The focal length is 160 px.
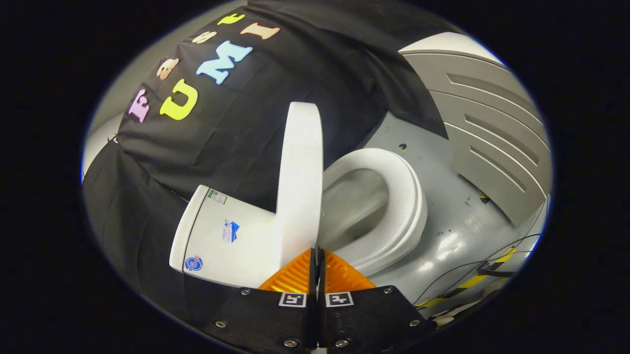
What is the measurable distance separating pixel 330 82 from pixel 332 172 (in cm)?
80.3

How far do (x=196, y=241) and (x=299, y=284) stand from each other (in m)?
0.380

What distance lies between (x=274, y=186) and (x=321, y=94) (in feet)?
2.501

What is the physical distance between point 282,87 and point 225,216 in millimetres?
851

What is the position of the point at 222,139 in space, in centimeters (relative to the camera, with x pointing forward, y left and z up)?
(82.6, 59.6, 30.6)

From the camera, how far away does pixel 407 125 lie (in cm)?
79.8

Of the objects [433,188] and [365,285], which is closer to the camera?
[365,285]

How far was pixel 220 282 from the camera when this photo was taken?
261 millimetres

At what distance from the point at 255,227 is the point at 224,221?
10.5cm

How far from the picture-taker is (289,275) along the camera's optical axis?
0.092 metres

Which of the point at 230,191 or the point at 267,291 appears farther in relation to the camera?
the point at 230,191

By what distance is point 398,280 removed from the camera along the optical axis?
398 millimetres

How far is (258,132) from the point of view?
0.880 meters

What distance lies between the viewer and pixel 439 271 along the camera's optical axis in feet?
1.069

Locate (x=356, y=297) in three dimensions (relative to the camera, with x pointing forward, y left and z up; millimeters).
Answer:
(60, -18, -66)

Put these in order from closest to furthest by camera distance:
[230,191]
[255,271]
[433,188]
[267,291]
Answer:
[267,291] → [255,271] → [433,188] → [230,191]

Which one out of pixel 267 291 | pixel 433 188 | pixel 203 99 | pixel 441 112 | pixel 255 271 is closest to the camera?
pixel 267 291

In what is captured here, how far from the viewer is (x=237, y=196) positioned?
3.325 feet

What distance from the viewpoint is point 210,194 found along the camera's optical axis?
434mm

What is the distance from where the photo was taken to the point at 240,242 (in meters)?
0.392

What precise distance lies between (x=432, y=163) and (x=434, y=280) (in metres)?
0.544

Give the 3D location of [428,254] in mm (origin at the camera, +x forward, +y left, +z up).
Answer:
(393, -362, -270)

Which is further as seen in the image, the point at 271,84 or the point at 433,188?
the point at 271,84
